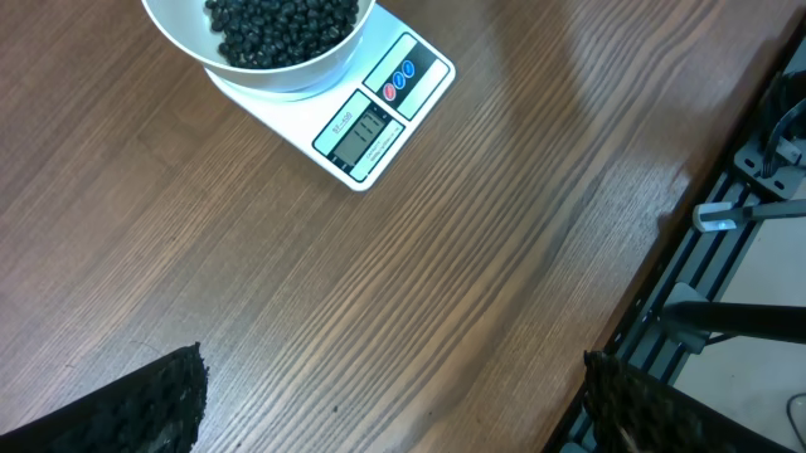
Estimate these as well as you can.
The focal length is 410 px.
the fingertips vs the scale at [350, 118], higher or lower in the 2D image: lower
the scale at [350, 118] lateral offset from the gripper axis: left by 0.05m
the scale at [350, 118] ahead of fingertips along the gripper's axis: 0.29m
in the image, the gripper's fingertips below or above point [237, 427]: above
